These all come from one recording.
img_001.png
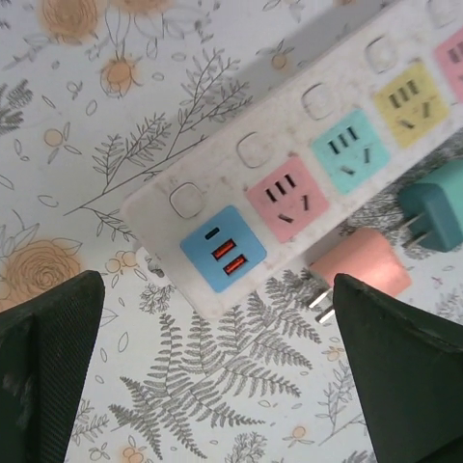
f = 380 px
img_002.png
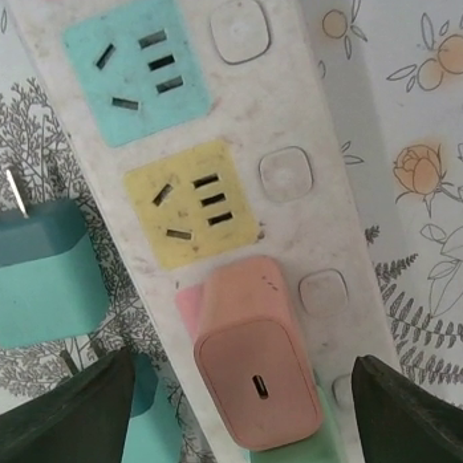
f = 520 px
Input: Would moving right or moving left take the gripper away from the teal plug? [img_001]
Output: Left.
